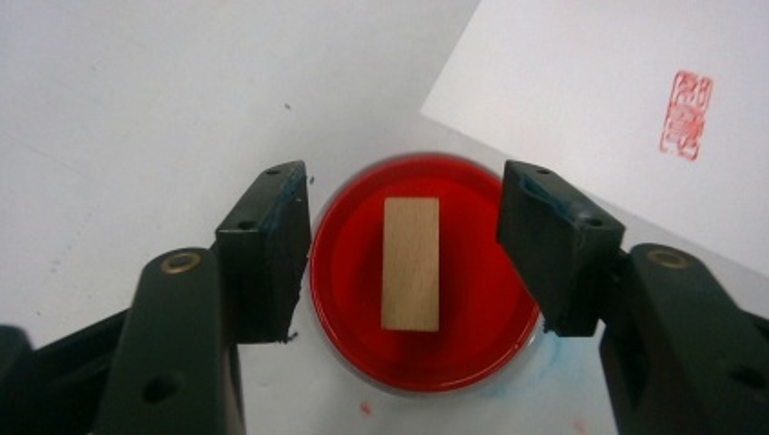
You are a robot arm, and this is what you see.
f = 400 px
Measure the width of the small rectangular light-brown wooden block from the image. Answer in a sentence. The small rectangular light-brown wooden block is roughly 1.4 centimeters across.
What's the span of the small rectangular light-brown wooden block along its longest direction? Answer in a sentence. The physical length of the small rectangular light-brown wooden block comes to roughly 3.5 centimeters.
